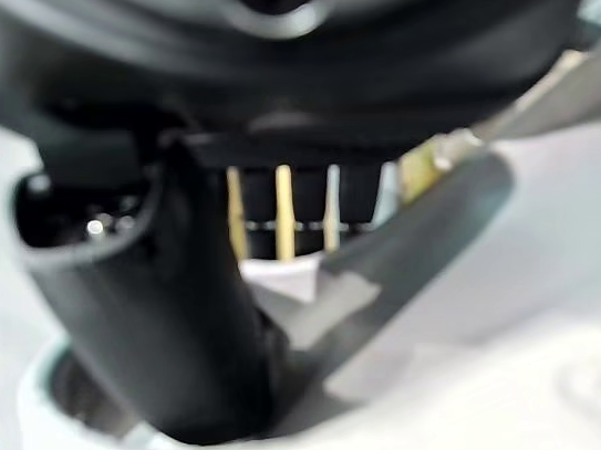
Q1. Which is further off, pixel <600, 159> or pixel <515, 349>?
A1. Pixel <600, 159>

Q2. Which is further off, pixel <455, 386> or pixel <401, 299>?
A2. Pixel <401, 299>

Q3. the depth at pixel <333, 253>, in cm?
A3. 13.4 cm

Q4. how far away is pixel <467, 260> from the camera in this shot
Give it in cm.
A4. 12.2 cm

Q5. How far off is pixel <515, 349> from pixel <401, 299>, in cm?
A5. 3.6 cm

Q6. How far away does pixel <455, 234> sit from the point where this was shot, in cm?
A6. 13.0 cm

